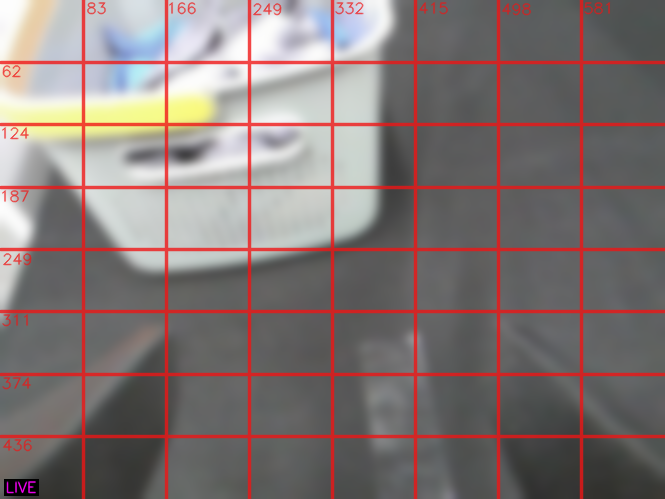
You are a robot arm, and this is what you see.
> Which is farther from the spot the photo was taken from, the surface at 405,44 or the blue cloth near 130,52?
surface at 405,44
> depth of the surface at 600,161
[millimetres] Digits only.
492
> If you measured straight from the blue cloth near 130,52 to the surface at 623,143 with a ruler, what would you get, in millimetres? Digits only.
503
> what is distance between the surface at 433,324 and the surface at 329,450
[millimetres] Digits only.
122
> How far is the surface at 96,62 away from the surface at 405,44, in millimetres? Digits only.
365
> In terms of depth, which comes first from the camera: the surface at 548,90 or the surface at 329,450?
surface at 329,450
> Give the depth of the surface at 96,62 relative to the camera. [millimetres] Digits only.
498
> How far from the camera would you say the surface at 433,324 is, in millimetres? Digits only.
400
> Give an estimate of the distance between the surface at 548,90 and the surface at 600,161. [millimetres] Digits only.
117
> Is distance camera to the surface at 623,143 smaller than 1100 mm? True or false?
True.
